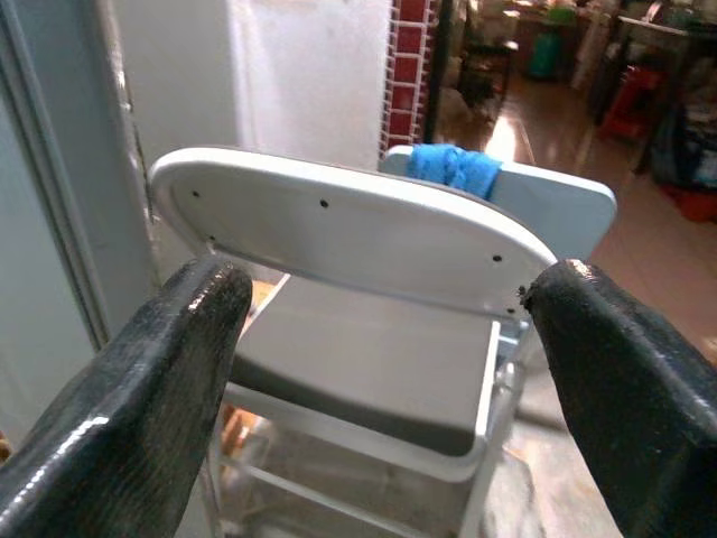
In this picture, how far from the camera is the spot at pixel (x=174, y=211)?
18.8 in
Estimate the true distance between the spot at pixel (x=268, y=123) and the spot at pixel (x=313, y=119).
4.1 in
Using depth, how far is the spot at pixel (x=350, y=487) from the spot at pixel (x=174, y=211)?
27.7 in
